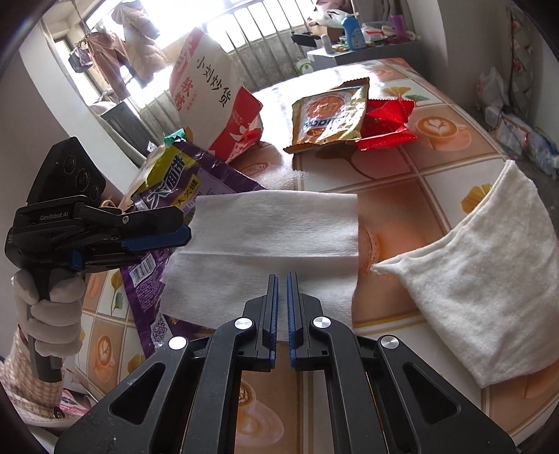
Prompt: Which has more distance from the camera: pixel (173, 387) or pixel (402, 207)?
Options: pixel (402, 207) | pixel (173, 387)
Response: pixel (402, 207)

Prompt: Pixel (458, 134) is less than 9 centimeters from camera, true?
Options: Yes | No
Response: No

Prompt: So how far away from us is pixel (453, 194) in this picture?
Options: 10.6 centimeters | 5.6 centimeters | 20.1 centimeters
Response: 10.6 centimeters

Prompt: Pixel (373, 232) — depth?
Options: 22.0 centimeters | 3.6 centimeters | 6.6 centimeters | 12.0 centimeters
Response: 12.0 centimeters

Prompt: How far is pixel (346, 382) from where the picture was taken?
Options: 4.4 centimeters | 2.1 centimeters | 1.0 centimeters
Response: 4.4 centimeters

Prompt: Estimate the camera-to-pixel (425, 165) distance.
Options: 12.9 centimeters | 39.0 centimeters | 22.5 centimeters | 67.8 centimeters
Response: 12.9 centimeters

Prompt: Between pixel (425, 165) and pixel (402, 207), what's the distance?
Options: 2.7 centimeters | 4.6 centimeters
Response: 4.6 centimeters

